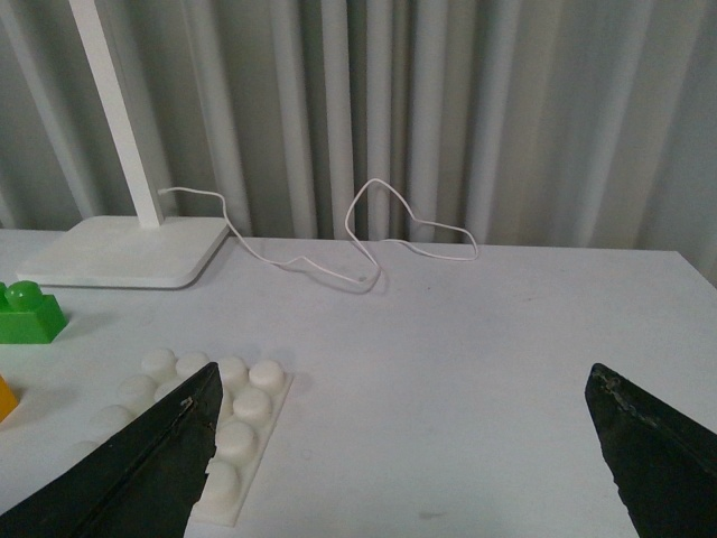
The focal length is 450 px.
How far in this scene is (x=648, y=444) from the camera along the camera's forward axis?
8.1 centimetres

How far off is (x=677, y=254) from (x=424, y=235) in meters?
0.310

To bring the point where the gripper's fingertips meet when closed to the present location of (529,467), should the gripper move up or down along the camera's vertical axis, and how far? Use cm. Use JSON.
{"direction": "down", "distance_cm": 10.8}

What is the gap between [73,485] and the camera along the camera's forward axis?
0.064m

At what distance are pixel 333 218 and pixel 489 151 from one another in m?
0.213

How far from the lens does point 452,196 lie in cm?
58.4

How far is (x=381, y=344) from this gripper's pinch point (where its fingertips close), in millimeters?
312

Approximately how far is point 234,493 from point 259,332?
0.573 ft

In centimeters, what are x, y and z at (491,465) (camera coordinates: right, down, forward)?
(9.0, 13.0, 30.2)

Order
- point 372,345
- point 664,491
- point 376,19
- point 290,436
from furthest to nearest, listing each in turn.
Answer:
point 376,19, point 372,345, point 290,436, point 664,491

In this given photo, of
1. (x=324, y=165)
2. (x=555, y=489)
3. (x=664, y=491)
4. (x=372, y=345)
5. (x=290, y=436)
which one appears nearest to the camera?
(x=664, y=491)

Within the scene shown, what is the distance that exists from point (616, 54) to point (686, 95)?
0.320ft

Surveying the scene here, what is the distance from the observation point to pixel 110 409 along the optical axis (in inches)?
12.54

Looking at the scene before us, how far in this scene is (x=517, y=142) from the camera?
1.768ft

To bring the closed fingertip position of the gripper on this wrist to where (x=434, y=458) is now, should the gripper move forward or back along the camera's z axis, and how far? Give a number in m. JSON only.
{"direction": "forward", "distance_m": 0.207}

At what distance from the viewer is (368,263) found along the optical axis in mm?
530

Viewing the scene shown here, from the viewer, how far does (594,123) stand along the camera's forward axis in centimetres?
51.7

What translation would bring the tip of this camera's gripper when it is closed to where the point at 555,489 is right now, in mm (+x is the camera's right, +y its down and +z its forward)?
(119, 116, 185)

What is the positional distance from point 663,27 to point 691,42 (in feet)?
0.120

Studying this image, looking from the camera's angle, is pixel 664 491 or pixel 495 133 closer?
pixel 664 491

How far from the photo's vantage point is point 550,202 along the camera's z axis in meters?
0.589

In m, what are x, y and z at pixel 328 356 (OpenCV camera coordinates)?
(-0.027, 0.074, 0.398)

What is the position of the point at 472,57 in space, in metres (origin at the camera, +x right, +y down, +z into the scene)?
(0.128, -0.246, 0.503)

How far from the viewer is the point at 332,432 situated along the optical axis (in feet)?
1.077

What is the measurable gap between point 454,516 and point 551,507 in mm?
62

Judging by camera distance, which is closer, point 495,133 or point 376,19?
point 376,19

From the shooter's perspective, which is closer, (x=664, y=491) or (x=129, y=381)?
(x=664, y=491)
